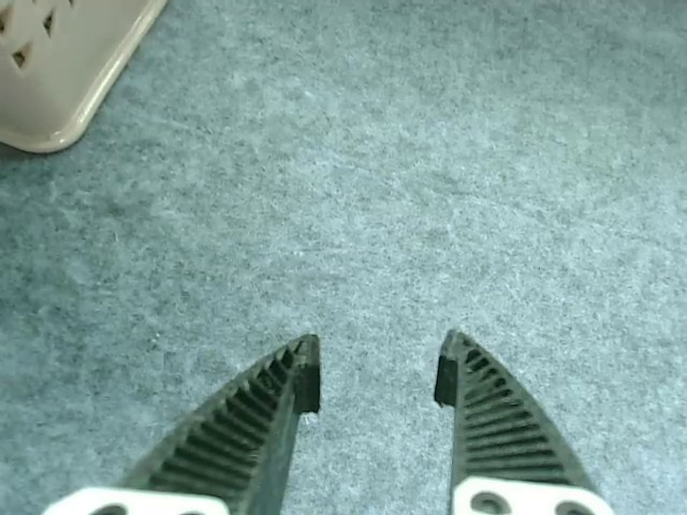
In camera coordinates, the surface at (x=272, y=100) has a depth of 9.5 inches.
The image puts the surface at (x=366, y=73) at a depth of 10.2 inches.
From the surface at (x=553, y=37) to the surface at (x=155, y=190) it is 9.9 inches.
